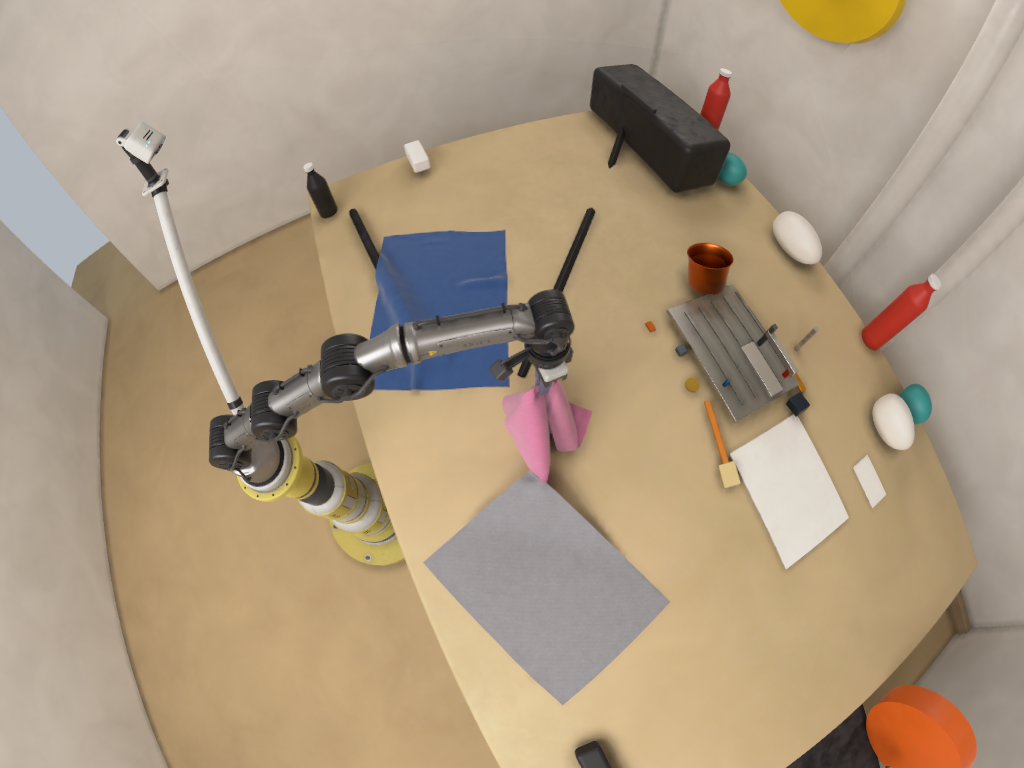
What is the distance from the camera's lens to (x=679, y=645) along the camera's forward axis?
0.829 m

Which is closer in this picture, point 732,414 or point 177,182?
point 732,414

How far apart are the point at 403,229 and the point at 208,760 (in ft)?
8.165

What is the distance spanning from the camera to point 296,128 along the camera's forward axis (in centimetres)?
183.0

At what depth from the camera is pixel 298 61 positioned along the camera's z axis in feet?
4.962

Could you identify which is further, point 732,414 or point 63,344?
point 63,344

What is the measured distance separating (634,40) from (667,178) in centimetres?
158.5

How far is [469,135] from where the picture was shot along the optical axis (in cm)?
235.9

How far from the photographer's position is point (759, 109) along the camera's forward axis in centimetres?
172.5

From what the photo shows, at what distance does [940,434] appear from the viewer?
53.51 inches

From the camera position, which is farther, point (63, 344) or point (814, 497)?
point (63, 344)

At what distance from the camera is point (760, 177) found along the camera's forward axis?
197.1 centimetres

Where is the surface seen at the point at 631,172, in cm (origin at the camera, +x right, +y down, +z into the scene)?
(43.1, -76.2, 142.0)

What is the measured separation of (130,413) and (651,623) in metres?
2.716

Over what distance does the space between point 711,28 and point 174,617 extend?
406.4 cm

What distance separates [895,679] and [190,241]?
453.5 centimetres

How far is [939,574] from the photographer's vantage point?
2.659 ft

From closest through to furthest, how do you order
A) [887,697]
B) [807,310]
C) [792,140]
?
1. [887,697]
2. [807,310]
3. [792,140]

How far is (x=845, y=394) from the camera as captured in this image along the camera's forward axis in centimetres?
106.3

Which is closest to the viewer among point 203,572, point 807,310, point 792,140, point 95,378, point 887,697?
point 887,697

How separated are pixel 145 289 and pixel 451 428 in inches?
107.03

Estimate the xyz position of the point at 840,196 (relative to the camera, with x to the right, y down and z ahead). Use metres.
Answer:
(1.542, -0.880, 1.528)

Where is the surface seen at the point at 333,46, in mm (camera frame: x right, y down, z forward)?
(-843, -1595, 1528)
